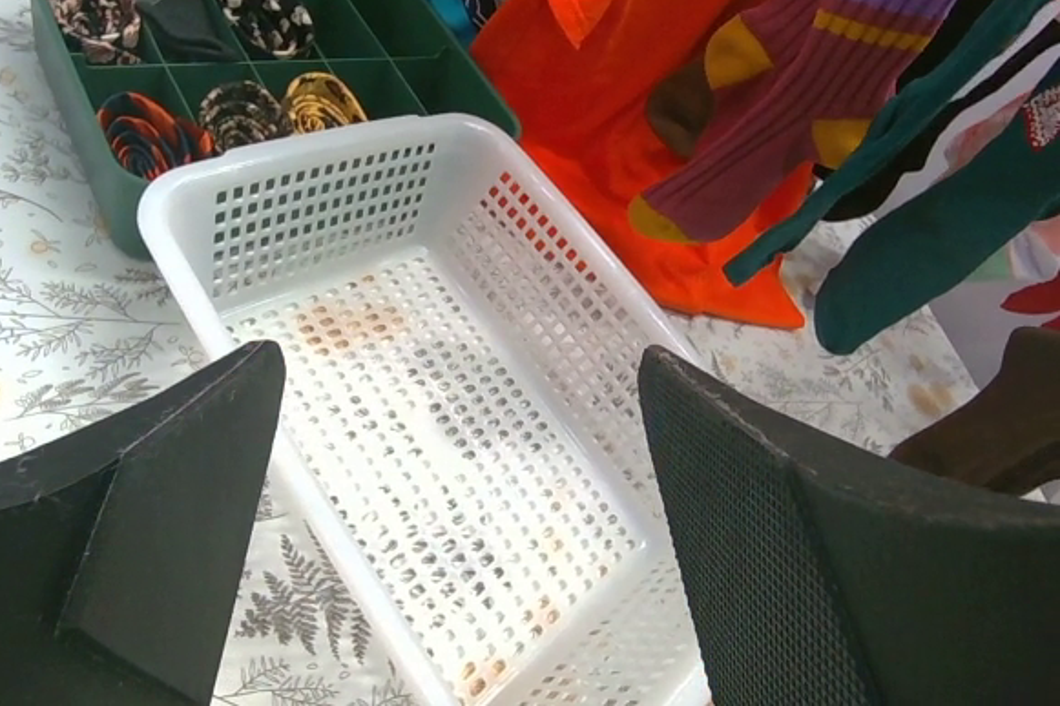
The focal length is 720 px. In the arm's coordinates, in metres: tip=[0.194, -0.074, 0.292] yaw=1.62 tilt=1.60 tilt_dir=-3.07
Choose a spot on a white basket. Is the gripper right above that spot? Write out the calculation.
White basket: pixel (303, 218)
Going straight down, the gripper lands at: (210, 660)
Error right in the picture ≈ -0.009 m, ignoring height (the point only appears right of the landing spot because of the viewpoint)
Error up in the picture ≈ 0.238 m
Picture right, in the arm's axes = (cos(yaw), sin(yaw)) = (cos(1.62), sin(1.62)) = (-0.049, 0.999)
Picture up, in the arm's axes = (-sin(yaw), cos(yaw)) = (-0.999, -0.049)
Move = error right × picture right + error up × picture up = -0.009 × (-0.049, 0.999) + 0.238 × (-0.999, -0.049) = (-0.237, -0.021) m
Target = tip + move = (0.194, -0.074) + (-0.237, -0.021) = (-0.043, -0.095) m
Length of the move = √((-0.237)² + (-0.021)²) = 0.238 m
Lined up (within 0.02 m)? 0.238 ≥ 0.02, so no
